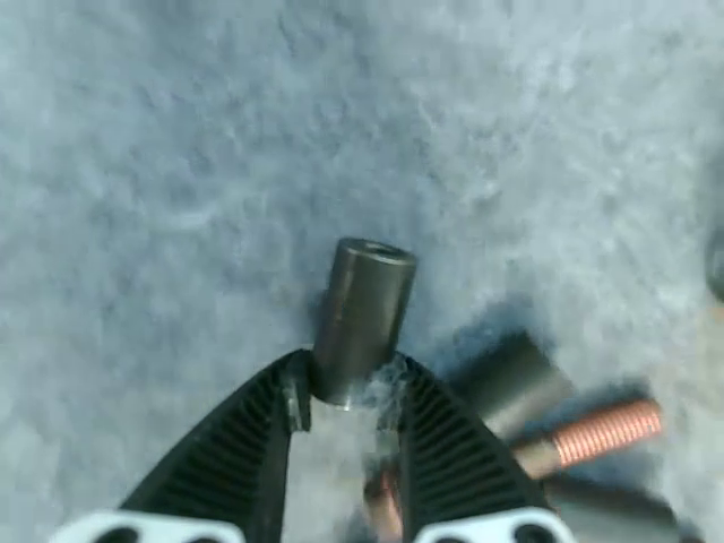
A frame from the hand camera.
(1) How far does the spot at pixel (x=265, y=89) lie from the point of view of this shot? Tell me briefly.
Solution: It's 11.3 centimeters away.
(2) How far does the spot at pixel (x=552, y=410) lie from the point of view of this shot? Tell me briefly.
Solution: It's 12.9 centimeters away.
(3) How far does the spot at pixel (x=80, y=182) lie from the point of view of this shot? Tell me briefly.
Solution: It's 11.8 centimeters away.
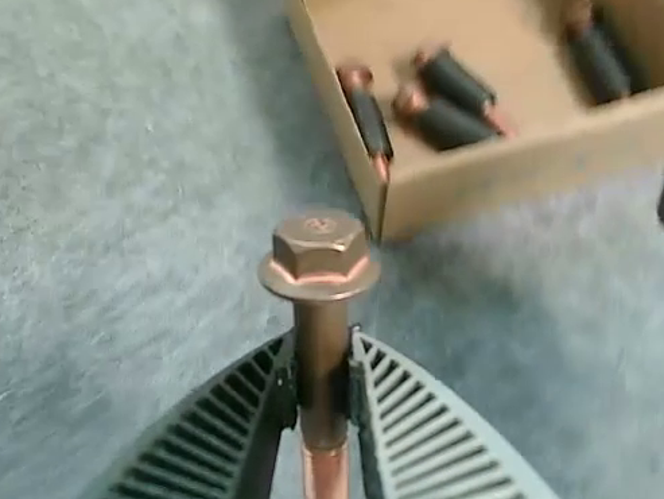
(4) How far does the spot at pixel (x=536, y=31) lie from the point of view of this shot? Tell me briefly.
Solution: It's 33.8 centimeters away.
(5) How far does the spot at pixel (x=174, y=323) lie from the point of view of this shot? Tell me briefly.
Solution: It's 26.3 centimeters away.
(6) How far does the spot at pixel (x=336, y=124) lie from the point of view of this shot? Tell me briefly.
Solution: It's 29.8 centimeters away.
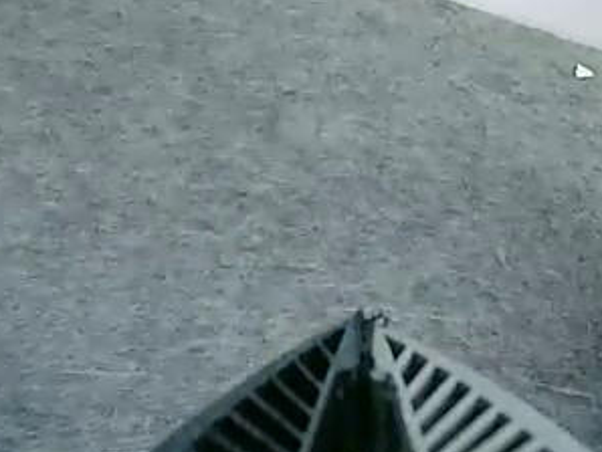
(7) How far does the spot at pixel (x=225, y=430) lie from the point of view of this shot? Tell me briefly.
Solution: It's 10.8 centimeters away.
(8) How far does the spot at pixel (x=144, y=289) lie from the point of view of this shot? Tell me briefly.
Solution: It's 27.4 centimeters away.
(9) How far does the spot at pixel (x=85, y=162) lie from the point of view of this shot? Tell me briefly.
Solution: It's 31.1 centimeters away.
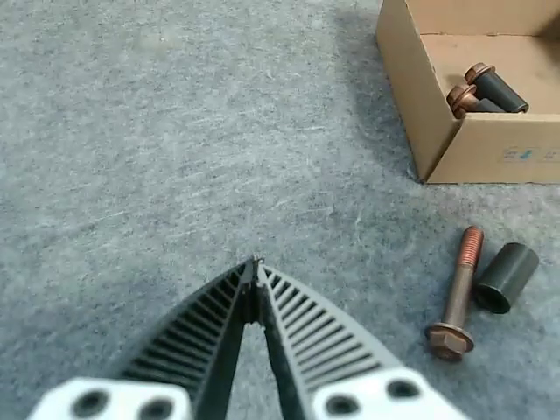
(10) How far does the spot at pixel (x=123, y=406) lie from the point of view of this shot? Tell me briefly.
Solution: It's 7.0 centimeters away.
(11) How far does the spot at pixel (x=26, y=187) lie from the point of view of this shot? Tell me briefly.
Solution: It's 21.4 centimeters away.
(12) How far does the spot at pixel (x=413, y=199) lie from the point of view of this shot? Tell me briefly.
Solution: It's 22.4 centimeters away.
